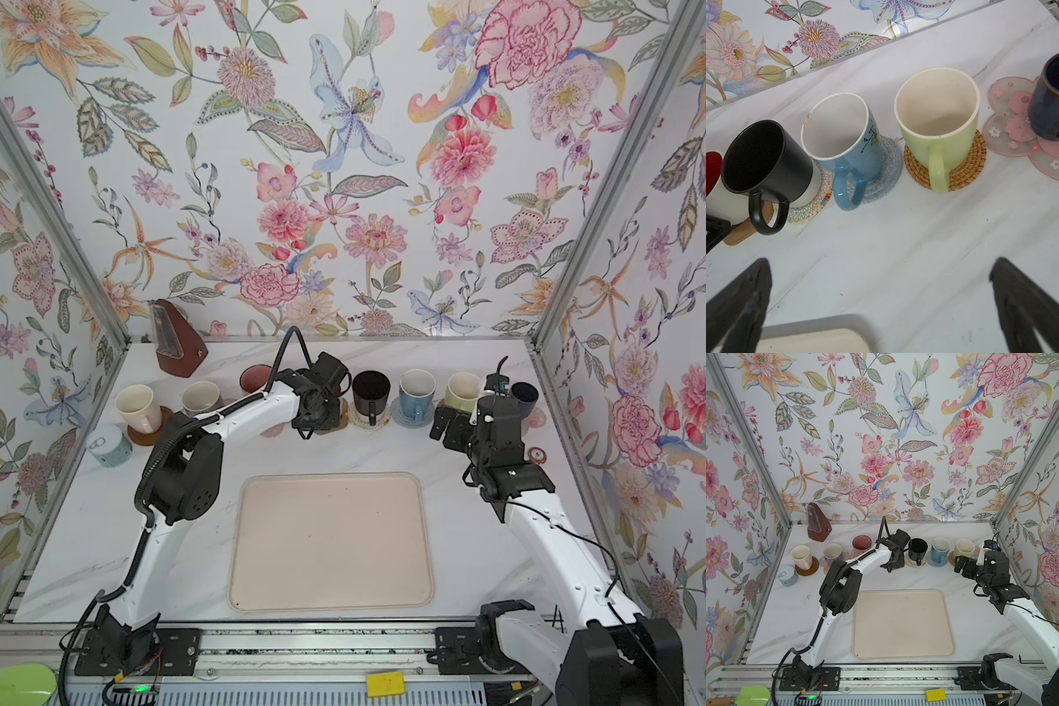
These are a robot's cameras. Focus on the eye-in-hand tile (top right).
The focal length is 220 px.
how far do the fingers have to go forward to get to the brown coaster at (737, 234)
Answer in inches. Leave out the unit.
7.4
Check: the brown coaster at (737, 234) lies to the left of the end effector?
Yes.
